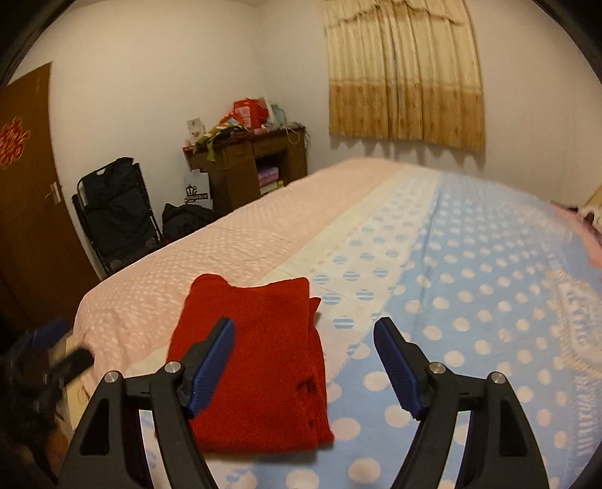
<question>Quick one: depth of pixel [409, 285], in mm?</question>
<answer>Looks like 357 millimetres.</answer>
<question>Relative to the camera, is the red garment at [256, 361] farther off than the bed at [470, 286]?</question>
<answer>No.</answer>
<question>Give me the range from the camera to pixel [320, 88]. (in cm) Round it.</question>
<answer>About 191 centimetres from the camera.</answer>
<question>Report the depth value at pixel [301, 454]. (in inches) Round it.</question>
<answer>Estimated at 6 inches.</answer>
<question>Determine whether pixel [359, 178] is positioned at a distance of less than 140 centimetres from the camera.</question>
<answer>Yes.</answer>
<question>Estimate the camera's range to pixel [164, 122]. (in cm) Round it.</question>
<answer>Around 144 centimetres.</answer>
